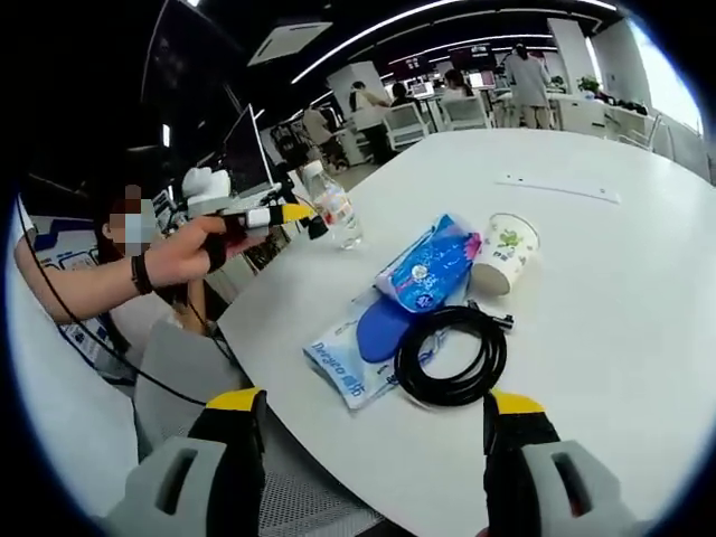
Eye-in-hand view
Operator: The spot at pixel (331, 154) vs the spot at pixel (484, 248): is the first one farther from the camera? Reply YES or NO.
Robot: YES
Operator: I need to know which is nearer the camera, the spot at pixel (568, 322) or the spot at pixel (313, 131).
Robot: the spot at pixel (568, 322)
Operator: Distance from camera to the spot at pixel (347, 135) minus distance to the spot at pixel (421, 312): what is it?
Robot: 3178 millimeters
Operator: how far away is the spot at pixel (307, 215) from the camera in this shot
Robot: 333 millimeters
